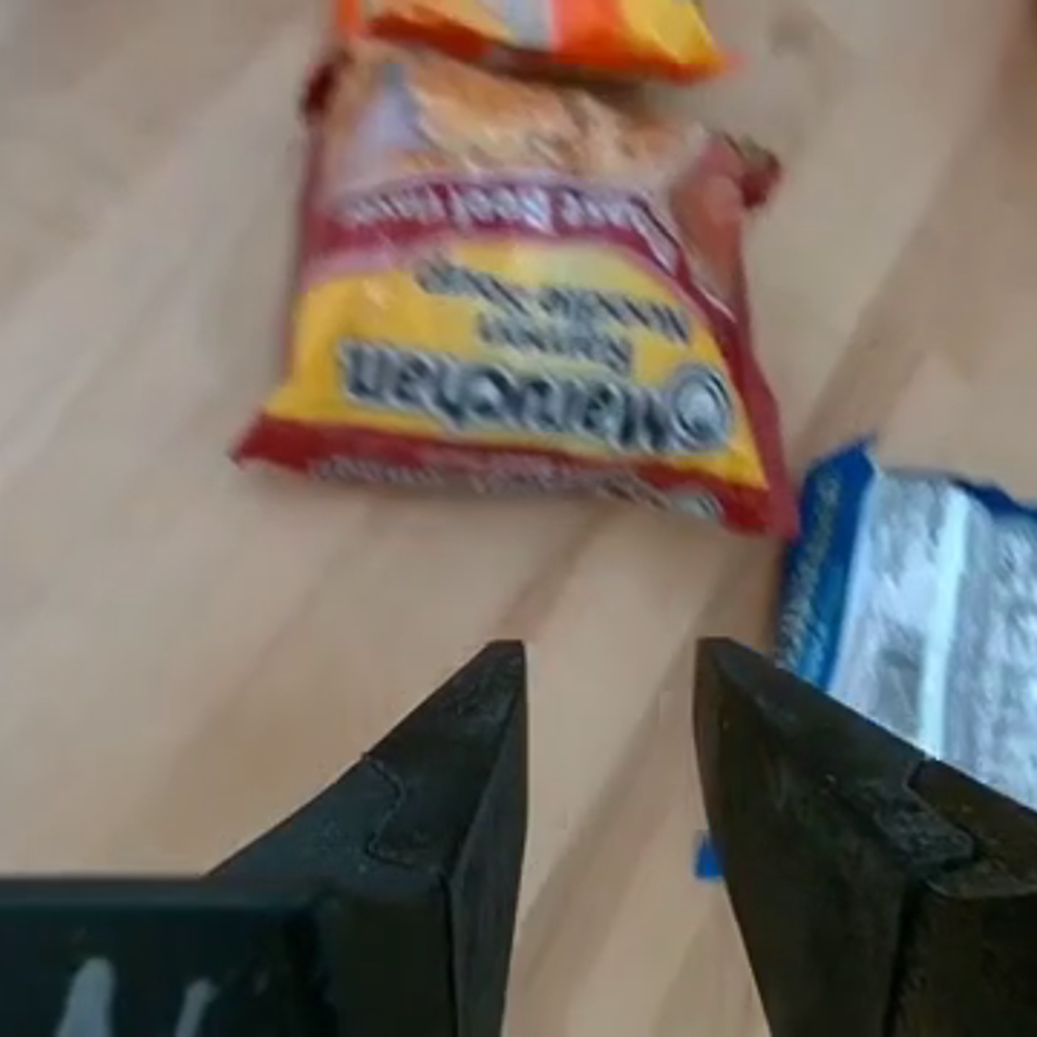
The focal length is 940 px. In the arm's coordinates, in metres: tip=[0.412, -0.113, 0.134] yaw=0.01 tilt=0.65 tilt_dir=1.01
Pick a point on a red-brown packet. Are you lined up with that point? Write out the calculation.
Red-brown packet: pixel (522, 318)
Where the gripper would land if lowered straight down: (368, 697)
Offset right in the image ≈ 0.024 m
Offset up in the image ≈ 0.086 m
Image right, in the arm's axes = (cos(yaw), sin(yaw)) = (cos(0.01), sin(0.01)) = (1.000, 0.010)
Image up, in the arm's axes = (-sin(yaw), cos(yaw)) = (-0.010, 1.000)
Move = offset right × image right + offset up × image up = 0.024 × (1.000, 0.010) + 0.086 × (-0.010, 1.000) = (0.023, 0.086) m
New position = tip + move = (0.412, -0.113) + (0.023, 0.086) = (0.435, -0.027) m
Length of the move = √(0.023² + 0.086²) = 0.089 m
Lined up (within 0.02 m)? 0.089 ≥ 0.02, so no
